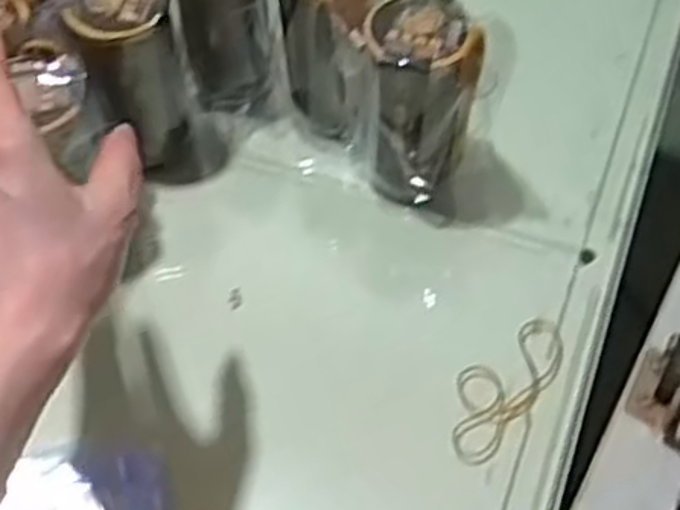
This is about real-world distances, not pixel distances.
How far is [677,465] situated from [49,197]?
0.29m

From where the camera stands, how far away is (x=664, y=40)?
2.551 ft

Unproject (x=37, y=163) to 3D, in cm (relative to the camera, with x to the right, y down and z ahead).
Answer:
(-13.3, -4.0, 43.1)

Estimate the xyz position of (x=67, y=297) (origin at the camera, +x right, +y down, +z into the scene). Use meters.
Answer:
(-0.116, 0.018, 0.419)

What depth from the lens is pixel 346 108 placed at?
67.9cm

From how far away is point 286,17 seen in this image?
656mm

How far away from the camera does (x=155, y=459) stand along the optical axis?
575 mm

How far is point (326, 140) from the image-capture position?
0.72 metres

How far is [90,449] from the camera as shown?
1.888ft

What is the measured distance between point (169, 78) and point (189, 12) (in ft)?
0.20

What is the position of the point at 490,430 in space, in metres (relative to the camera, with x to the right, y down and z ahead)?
(0.090, 0.106, 0.596)

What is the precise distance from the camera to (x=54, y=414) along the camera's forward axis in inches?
23.45

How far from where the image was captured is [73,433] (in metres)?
0.59

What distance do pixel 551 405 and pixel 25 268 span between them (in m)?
0.33

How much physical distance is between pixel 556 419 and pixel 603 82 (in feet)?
0.93

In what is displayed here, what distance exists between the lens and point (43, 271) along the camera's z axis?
41.8cm

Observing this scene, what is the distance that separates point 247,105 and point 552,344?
0.926ft
